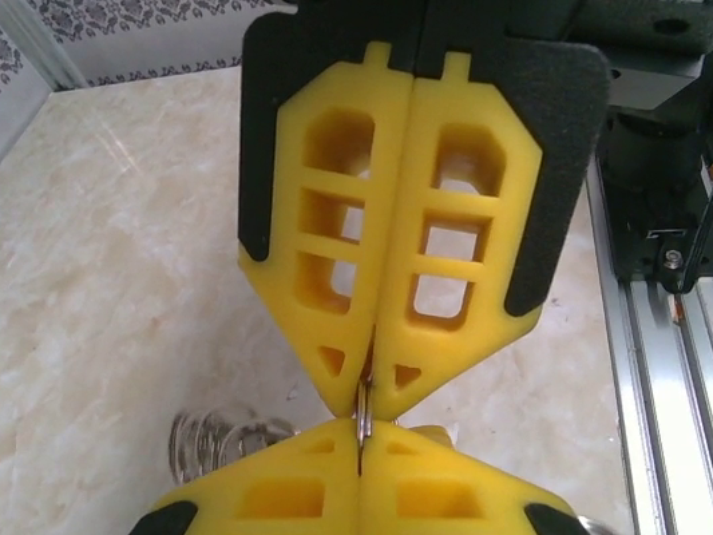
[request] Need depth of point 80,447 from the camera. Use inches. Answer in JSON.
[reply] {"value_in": 15.8}
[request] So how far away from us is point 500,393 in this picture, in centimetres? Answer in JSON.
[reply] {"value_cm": 34.6}
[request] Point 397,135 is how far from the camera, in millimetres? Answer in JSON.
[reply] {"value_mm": 79}
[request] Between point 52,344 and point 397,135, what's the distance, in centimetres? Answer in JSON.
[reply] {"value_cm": 48.8}
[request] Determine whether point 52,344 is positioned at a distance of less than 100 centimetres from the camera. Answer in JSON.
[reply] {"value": true}
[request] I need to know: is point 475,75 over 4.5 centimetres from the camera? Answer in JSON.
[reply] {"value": true}
